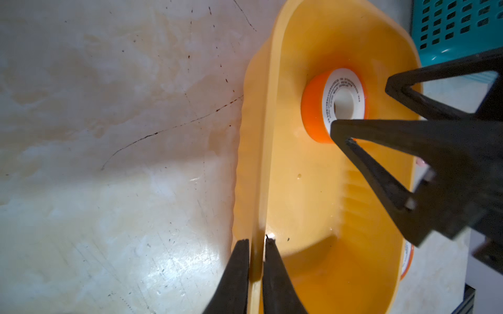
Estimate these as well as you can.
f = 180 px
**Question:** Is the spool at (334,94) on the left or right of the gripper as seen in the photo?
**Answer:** The spool at (334,94)? right.

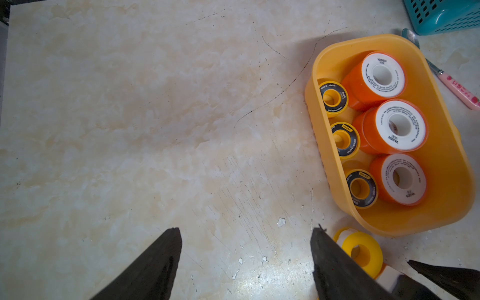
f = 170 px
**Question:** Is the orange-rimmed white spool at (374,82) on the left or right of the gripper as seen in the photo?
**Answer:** The orange-rimmed white spool at (374,82)? right.

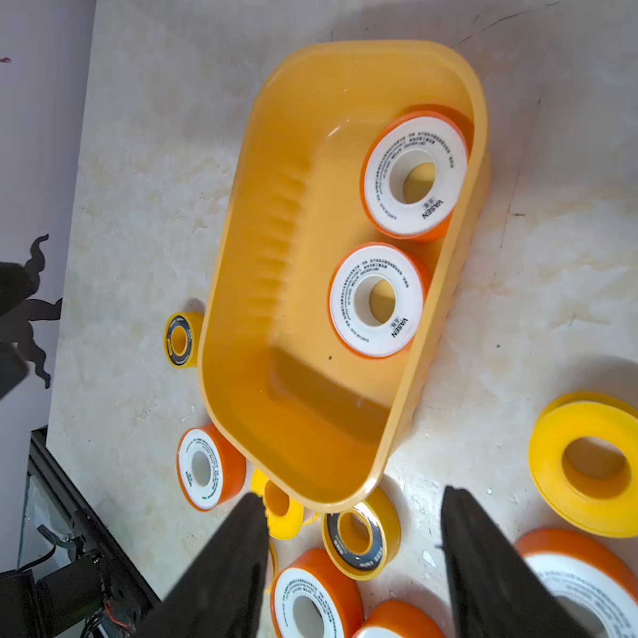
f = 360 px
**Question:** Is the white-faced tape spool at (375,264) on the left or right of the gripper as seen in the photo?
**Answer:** The white-faced tape spool at (375,264)? right.

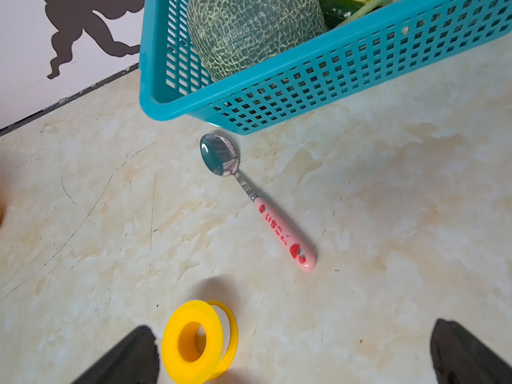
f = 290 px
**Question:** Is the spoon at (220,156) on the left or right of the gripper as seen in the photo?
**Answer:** The spoon at (220,156)? left.

